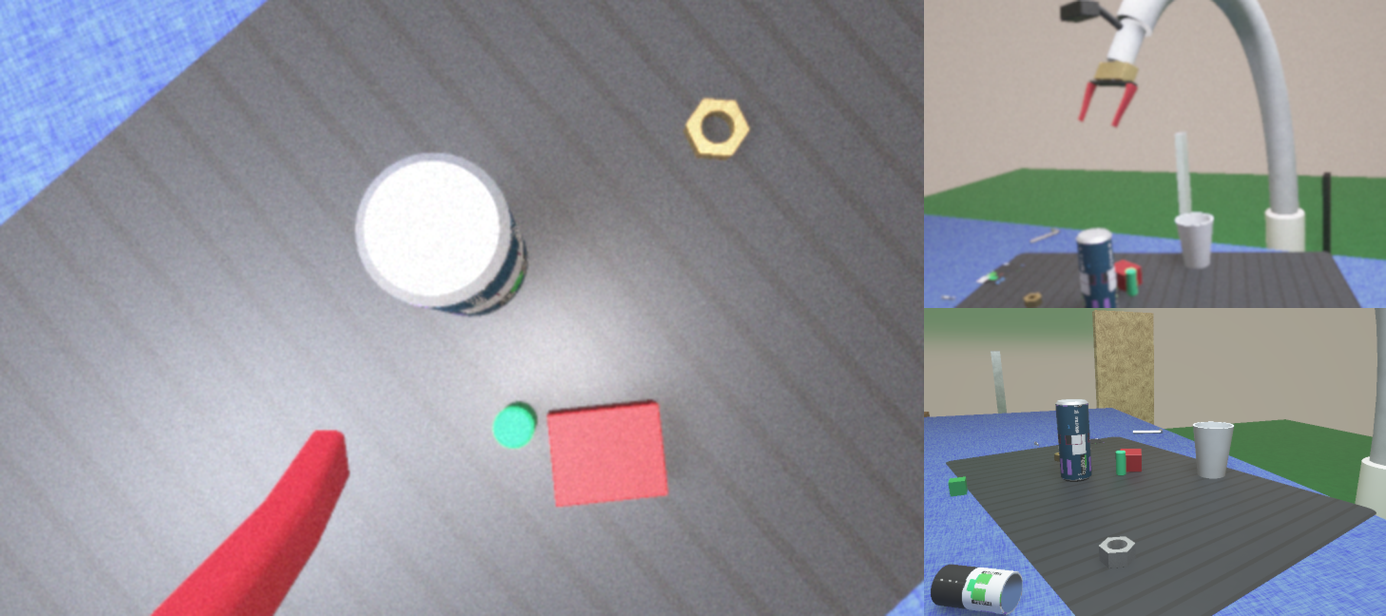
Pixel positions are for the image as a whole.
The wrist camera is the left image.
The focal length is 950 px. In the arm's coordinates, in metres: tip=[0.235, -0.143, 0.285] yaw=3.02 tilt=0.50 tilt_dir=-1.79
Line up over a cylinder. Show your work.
Cylinder: at (514, 425)
Where the gripper would land: (598, 383)
Gap right in the picture ~ -0.037 m
Gap up in the picture ~ -0.017 m
Picture right, in the arm's axes = (cos(yaw), sin(yaw)) = (cos(3.02), sin(3.02)) = (-0.993, 0.121)
Picture up, in the arm's axes = (-sin(yaw), cos(yaw)) = (-0.121, -0.993)
Move = gap right * picture right + gap up * picture up = -0.037 * (-0.993, 0.121) + (-0.017) * (-0.121, -0.993) = (0.039, 0.012) m
Target = tip + move = (0.235, -0.143) + (0.039, 0.012) = (0.274, -0.131) m
Distance to move = sqrt(0.039**2 + 0.012**2) = 0.041 m
Lined up before the move (within 0.02 m)? 0.041 >= 0.02, so no
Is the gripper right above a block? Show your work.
Block: at (607, 453)
Where the gripper would land: (598, 383)
Gap right in the picture ~ 0.004 m
Gap up in the picture ~ -0.029 m
Picture right, in the arm's axes = (cos(yaw), sin(yaw)) = (cos(3.02), sin(3.02)) = (-0.993, 0.121)
Picture up, in the arm's axes = (-sin(yaw), cos(yaw)) = (-0.121, -0.993)
Move = gap right * picture right + gap up * picture up = 0.004 * (-0.993, 0.121) + (-0.029) * (-0.121, -0.993) = (0.000, 0.029) m
Target = tip + move = (0.235, -0.143) + (0.000, 0.029) = (0.235, -0.114) m
Distance to move = sqrt(0.000**2 + 0.029**2) = 0.029 m
Lined up (within 0.02 m)? 0.029 >= 0.02, so no
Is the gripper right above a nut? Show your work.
Nut: at (724, 114)
Where the gripper would land: (598, 383)
Gap right in the picture ~ 0.058 m
Gap up in the picture ~ 0.129 m
Picture right, in the arm's axes = (cos(yaw), sin(yaw)) = (cos(3.02), sin(3.02)) = (-0.993, 0.121)
Picture up, in the arm's axes = (-sin(yaw), cos(yaw)) = (-0.121, -0.993)
Move = gap right * picture right + gap up * picture up = 0.058 * (-0.993, 0.121) + 0.129 * (-0.121, -0.993) = (-0.073, -0.121) m
Target = tip + move = (0.235, -0.143) + (-0.073, -0.121) = (0.162, -0.264) m
Distance to move = sqrt((-0.073)**2 + (-0.121)**2) = 0.141 m
Lined up (within 0.02 m)? 0.141 >= 0.02, so no
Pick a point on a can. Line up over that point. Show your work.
Can: at (441, 235)
Where the gripper would land: (598, 383)
Gap right in the picture ~ -0.058 m
Gap up in the picture ~ 0.054 m
Picture right, in the arm's axes = (cos(yaw), sin(yaw)) = (cos(3.02), sin(3.02)) = (-0.993, 0.121)
Picture up, in the arm's axes = (-sin(yaw), cos(yaw)) = (-0.121, -0.993)
Move = gap right * picture right + gap up * picture up = -0.058 * (-0.993, 0.121) + 0.054 * (-0.121, -0.993) = (0.051, -0.061) m
Target = tip + move = (0.235, -0.143) + (0.051, -0.061) = (0.286, -0.204) m
Distance to move = sqrt(0.051**2 + (-0.061)**2) = 0.080 m
Lined up before the move (within 0.02 m)? 0.080 >= 0.02, so no
